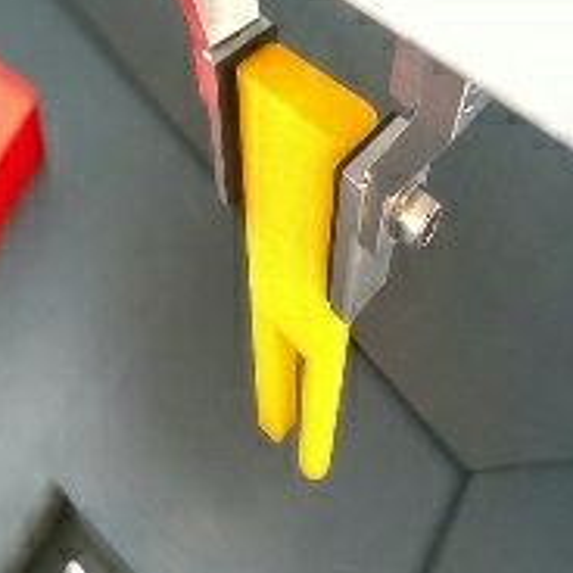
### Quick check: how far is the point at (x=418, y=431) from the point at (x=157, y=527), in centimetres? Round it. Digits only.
21

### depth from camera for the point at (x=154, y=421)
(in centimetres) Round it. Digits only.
34

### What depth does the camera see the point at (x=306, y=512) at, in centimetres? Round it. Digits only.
35

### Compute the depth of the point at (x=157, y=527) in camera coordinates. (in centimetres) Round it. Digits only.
32

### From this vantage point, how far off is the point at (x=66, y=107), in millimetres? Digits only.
385

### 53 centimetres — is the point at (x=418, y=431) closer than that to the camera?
yes

